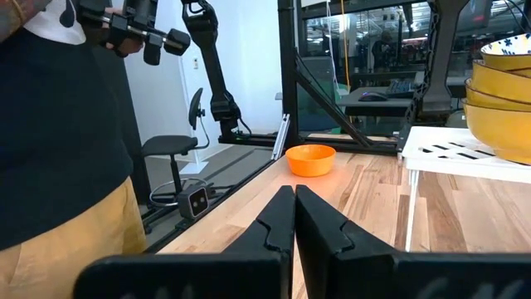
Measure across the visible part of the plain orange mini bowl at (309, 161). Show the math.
Physical size ≈ 10.6 cm
Opposite edges: (288, 160), (333, 160)
Apparent size = 333 - 288 = 45 px
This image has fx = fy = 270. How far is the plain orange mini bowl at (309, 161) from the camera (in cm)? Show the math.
Distance = focal length × physical size / apparent size = 270 × 10.6 / 45 = 63.6 cm
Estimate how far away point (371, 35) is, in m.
3.21
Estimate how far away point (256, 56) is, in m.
3.12
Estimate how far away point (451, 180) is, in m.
0.55
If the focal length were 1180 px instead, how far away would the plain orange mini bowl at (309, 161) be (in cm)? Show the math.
Distance = focal length × physical size / apparent size = 1180 × 10.6 / 45 = 278.0 cm
